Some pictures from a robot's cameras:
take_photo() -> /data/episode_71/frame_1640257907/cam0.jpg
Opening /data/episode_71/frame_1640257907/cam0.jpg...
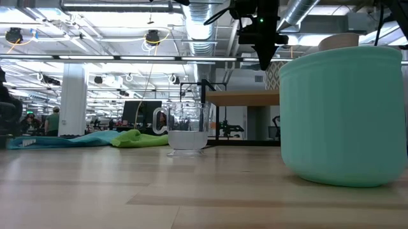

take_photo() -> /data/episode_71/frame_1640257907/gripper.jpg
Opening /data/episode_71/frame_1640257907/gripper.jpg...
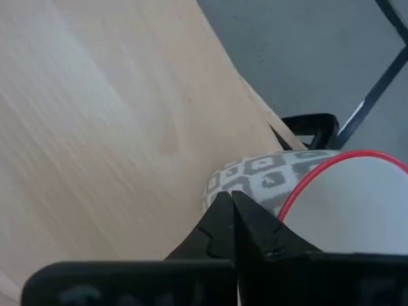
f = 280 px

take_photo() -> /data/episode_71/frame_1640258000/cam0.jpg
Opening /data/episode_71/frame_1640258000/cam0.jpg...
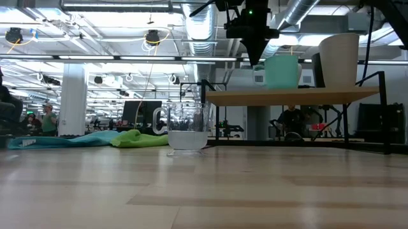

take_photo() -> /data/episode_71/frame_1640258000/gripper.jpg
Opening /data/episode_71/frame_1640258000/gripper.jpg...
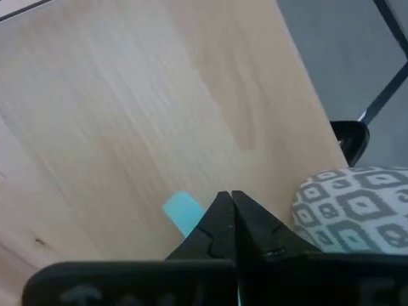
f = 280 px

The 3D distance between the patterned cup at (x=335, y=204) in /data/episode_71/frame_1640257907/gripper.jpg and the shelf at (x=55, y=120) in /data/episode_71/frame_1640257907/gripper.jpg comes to 0.16 meters.
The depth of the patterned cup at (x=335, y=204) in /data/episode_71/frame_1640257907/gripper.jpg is 0.14 meters.
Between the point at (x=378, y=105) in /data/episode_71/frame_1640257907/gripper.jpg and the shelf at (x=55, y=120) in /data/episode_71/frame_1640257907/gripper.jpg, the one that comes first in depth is the shelf at (x=55, y=120) in /data/episode_71/frame_1640257907/gripper.jpg.
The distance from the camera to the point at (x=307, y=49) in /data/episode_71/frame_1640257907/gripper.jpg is 1.40 meters.
